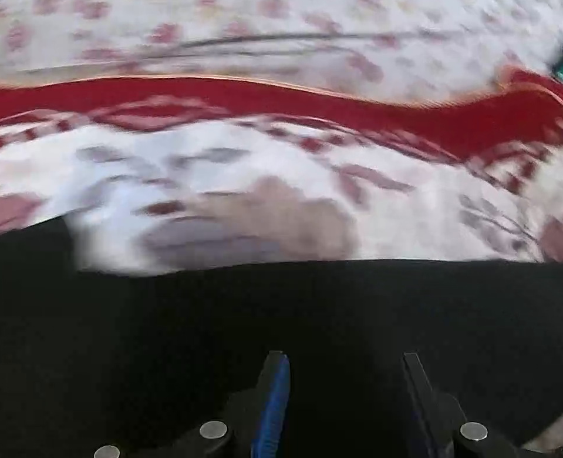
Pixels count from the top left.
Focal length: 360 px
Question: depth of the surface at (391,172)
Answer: Roughly 30.5 centimetres from the viewpoint.

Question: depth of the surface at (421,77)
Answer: Roughly 43.3 centimetres from the viewpoint.

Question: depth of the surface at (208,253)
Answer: Roughly 19.6 centimetres from the viewpoint.

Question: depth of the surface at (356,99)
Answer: Roughly 42.9 centimetres from the viewpoint.

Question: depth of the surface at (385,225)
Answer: Roughly 24.6 centimetres from the viewpoint.

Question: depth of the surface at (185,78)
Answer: Roughly 36.1 centimetres from the viewpoint.

